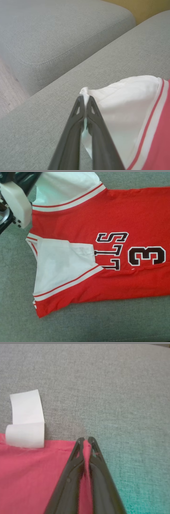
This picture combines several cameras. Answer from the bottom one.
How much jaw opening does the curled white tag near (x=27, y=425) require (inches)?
Around 1.0 inches.

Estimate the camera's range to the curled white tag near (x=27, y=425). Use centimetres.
Around 10.2 centimetres.

